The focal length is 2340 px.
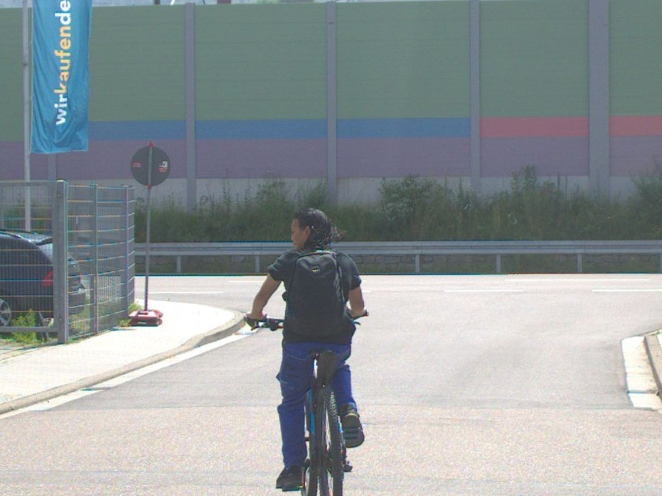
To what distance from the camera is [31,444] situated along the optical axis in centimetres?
1741

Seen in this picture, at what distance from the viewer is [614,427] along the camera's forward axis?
18668 mm

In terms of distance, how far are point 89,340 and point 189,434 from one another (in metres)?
12.4

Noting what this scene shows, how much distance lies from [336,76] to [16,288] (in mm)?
30606

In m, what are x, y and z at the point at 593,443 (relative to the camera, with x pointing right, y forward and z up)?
(1.94, 17.33, -1.44)

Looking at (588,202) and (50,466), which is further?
(588,202)

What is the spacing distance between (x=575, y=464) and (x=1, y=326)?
56.7 ft

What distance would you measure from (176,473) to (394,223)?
45.3 metres

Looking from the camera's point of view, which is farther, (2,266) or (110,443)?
(2,266)

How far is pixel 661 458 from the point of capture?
16145mm

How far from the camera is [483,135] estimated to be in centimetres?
6082

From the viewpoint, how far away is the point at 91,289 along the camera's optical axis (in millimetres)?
31237

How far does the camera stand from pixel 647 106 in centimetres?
6012

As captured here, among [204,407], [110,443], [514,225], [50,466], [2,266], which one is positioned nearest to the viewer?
[50,466]

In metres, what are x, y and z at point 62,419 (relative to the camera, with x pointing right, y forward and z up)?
(-2.24, 19.58, -1.43)

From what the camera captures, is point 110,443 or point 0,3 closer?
point 110,443

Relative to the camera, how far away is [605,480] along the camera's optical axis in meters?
14.6

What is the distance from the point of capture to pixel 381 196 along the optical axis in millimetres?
61138

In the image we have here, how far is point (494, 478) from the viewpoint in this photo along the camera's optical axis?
1463 cm

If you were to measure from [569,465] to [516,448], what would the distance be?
1075 mm

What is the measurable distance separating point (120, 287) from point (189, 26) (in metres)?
29.9

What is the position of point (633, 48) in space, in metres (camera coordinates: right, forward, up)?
(7.76, 60.12, 5.09)

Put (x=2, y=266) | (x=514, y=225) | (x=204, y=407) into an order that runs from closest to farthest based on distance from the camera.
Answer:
1. (x=204, y=407)
2. (x=2, y=266)
3. (x=514, y=225)
